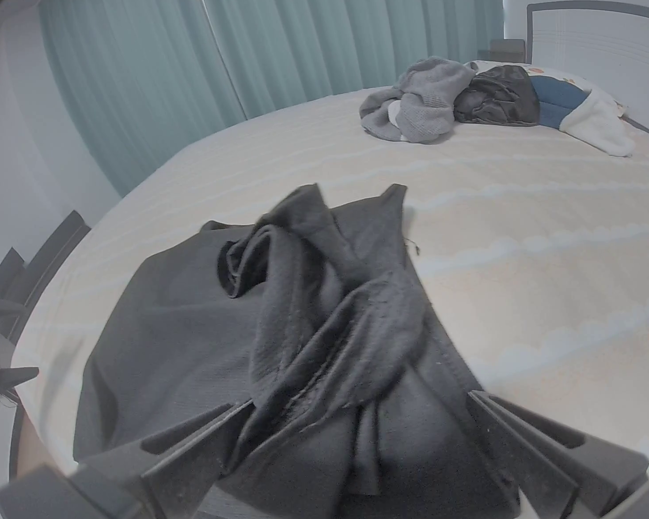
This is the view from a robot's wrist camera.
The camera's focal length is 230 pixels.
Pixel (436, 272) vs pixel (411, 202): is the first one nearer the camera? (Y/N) Y
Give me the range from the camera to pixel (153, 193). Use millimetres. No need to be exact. 585 mm
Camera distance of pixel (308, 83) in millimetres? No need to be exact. 1251 mm
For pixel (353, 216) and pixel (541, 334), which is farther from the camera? pixel (353, 216)
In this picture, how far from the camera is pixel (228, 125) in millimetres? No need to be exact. 1462 mm
